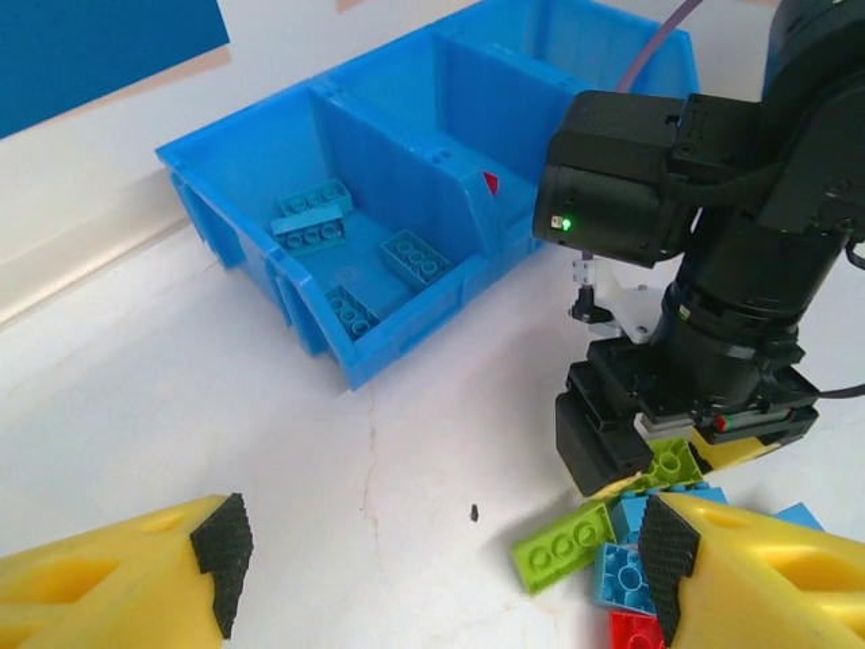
Would a right-to-left scan of this photo reach the blue brick near (x=415, y=262) before the lime green brick near (x=560, y=548)?
No.
Which direction should the lime green brick near (x=560, y=548) be nudged, left or right, to bring it sideways toward the blue brick near (x=415, y=262) in the picture?
Left.
